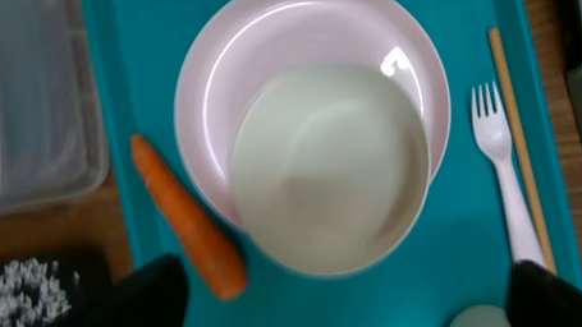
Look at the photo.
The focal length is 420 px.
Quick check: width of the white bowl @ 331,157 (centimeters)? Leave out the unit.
11.7
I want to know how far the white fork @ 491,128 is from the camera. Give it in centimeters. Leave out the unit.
29.8
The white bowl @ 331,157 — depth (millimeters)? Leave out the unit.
275
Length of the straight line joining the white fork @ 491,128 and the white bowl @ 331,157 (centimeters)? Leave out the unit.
11.7
